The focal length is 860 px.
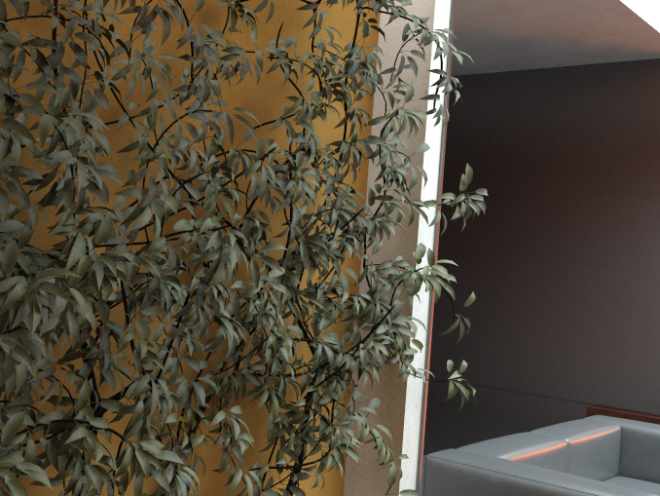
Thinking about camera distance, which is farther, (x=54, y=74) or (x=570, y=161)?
(x=570, y=161)

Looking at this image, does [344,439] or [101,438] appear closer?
[101,438]

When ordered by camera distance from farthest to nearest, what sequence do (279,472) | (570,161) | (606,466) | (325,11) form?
1. (570,161)
2. (606,466)
3. (325,11)
4. (279,472)

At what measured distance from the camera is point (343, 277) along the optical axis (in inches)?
114

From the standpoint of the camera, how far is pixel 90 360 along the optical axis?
2114mm

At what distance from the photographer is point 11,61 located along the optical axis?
1829mm

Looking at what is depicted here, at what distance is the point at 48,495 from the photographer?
2.31 m

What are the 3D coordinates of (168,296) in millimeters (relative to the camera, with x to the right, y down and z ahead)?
(-402, 121, 2152)

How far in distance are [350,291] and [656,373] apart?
3277 mm

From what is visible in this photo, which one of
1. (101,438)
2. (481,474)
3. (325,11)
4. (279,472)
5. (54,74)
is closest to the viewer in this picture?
(54,74)

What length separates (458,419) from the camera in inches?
263

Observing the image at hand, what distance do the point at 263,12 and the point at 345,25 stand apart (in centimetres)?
46

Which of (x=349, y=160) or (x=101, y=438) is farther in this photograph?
(x=349, y=160)

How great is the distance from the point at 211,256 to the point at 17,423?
23.3 inches

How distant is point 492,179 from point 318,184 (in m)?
4.17

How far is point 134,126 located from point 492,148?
15.2 feet

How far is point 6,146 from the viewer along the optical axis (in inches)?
67.4

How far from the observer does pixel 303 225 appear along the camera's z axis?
10.1ft

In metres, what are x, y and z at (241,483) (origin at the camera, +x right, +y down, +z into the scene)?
(-0.29, 0.79, 2.91)

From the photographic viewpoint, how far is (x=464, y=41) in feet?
19.1

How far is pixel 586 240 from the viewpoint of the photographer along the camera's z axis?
241 inches

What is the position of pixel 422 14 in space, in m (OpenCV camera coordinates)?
(0.35, -0.89, 3.28)

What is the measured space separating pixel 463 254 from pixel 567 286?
2.83ft
